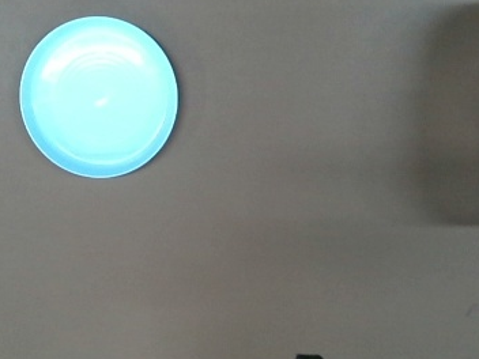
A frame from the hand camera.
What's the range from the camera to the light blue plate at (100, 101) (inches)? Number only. 24.4
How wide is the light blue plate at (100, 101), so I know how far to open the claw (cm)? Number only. 18.3
